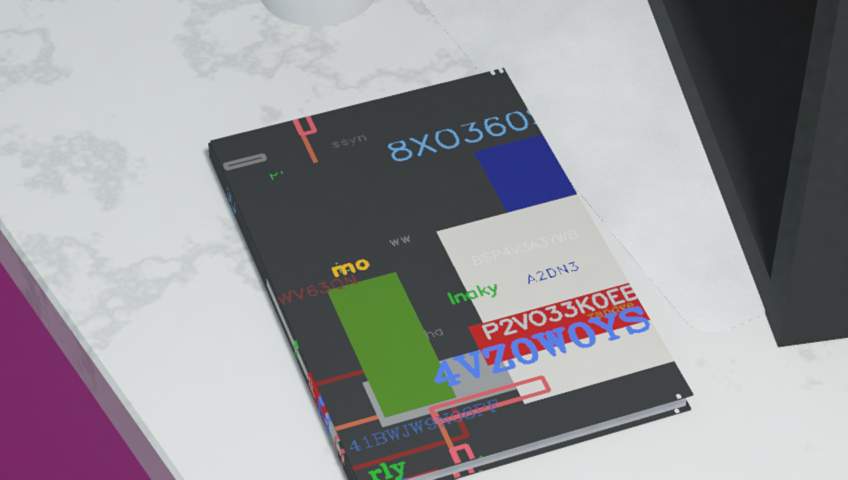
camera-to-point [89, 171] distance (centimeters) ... 89.0
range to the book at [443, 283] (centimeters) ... 83.7
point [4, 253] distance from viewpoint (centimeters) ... 88.2
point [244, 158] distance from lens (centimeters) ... 88.2
